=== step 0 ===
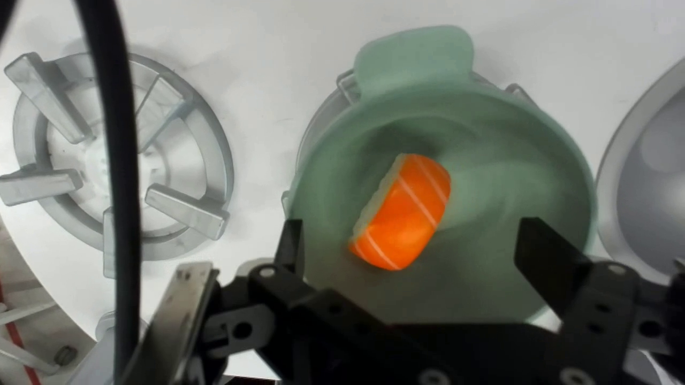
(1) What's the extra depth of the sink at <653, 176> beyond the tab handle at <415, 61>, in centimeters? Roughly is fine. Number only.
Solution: 10
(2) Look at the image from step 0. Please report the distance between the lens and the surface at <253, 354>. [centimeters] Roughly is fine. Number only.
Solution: 29
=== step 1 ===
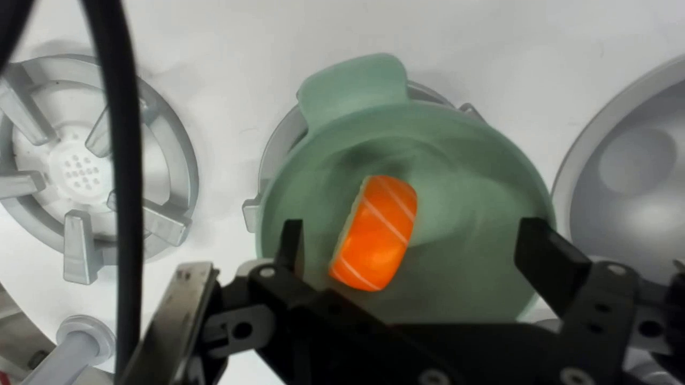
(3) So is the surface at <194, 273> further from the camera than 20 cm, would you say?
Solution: no
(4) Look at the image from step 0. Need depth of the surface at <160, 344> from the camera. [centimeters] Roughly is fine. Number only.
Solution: 8
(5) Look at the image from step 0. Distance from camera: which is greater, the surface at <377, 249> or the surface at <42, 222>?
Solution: surface at <42, 222>
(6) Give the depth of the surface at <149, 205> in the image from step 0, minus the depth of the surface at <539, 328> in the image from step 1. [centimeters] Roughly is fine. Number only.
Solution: 15
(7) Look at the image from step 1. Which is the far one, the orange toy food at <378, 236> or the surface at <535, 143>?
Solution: surface at <535, 143>
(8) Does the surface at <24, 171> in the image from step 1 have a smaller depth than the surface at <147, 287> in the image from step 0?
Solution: yes
